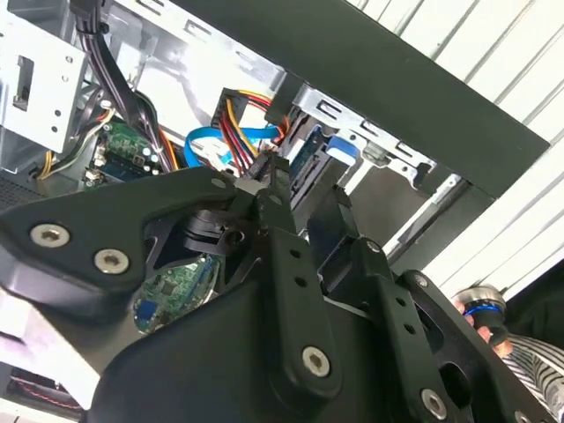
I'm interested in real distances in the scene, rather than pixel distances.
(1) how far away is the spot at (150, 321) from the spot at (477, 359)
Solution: 44.5 centimeters
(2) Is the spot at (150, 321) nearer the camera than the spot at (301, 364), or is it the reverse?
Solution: the spot at (301, 364)
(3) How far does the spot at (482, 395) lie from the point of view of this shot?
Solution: 8.8 centimeters
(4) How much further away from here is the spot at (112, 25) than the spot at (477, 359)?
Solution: 15.8 centimeters
